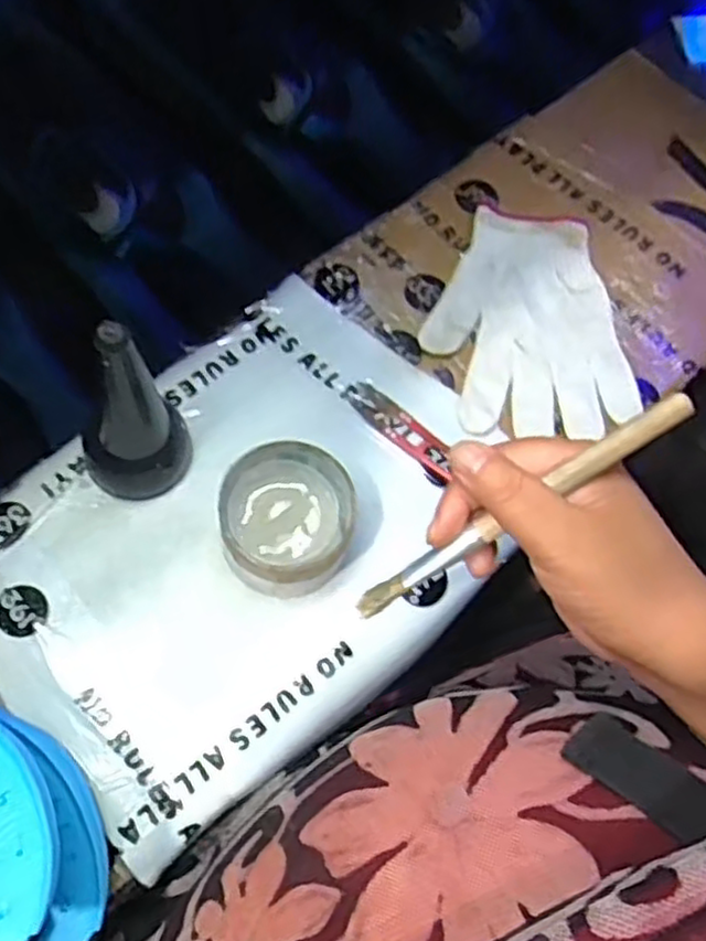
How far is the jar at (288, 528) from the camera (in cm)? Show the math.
Opposite edges: (289, 440), (289, 597)
Actual size across the view ≈ 9.7 cm
Size in the image = 597 - 440 = 157 px
Focal length ≈ 780 px
Depth = focal length · actual size / size in the image = 780 · 9.7 / 157 = 48.2 cm
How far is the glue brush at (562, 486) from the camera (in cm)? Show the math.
Opposite edges: (358, 613), (690, 398)
Actual size across the view ≈ 16.2 cm
Size in the image = √((690 - 358)² + (613 - 398)²) = 396 px
Depth = focal length · actual size / size in the image = 780 · 16.2 / 396 = 31.9 cm
